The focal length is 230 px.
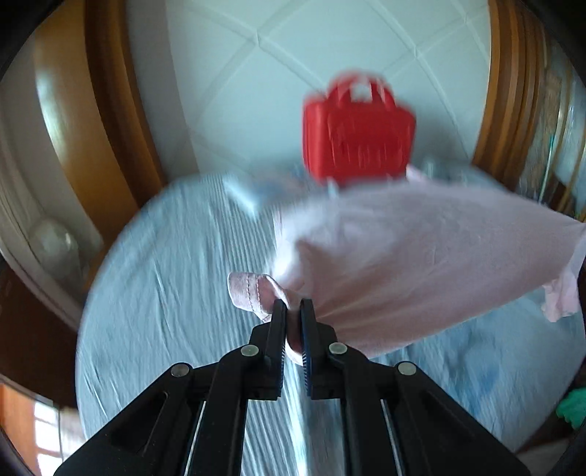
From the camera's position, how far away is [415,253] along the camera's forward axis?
156 millimetres

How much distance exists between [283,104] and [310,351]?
0.83 metres

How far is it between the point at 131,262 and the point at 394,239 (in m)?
0.54

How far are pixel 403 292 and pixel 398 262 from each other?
23 mm

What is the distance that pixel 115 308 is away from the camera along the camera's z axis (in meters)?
0.35

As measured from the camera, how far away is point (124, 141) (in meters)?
0.60

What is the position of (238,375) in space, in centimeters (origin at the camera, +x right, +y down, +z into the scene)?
(-1.6, 3.9, 6.1)

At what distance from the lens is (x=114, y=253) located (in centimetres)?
46.9

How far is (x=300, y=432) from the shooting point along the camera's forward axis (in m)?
0.22

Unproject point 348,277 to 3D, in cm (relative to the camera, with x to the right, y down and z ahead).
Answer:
(3.6, 1.8, 14.2)

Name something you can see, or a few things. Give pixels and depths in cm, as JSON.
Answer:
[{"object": "striped round table", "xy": [154, 330], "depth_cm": 32.7}, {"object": "pink garment", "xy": [403, 264], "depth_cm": 15.1}]

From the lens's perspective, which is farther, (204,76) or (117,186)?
(117,186)

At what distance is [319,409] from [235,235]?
372mm

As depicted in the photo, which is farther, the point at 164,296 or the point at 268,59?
the point at 268,59

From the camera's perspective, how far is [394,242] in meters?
0.16

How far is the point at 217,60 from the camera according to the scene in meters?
0.53

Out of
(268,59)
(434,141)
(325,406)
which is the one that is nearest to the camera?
(325,406)

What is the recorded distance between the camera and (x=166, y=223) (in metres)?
0.53
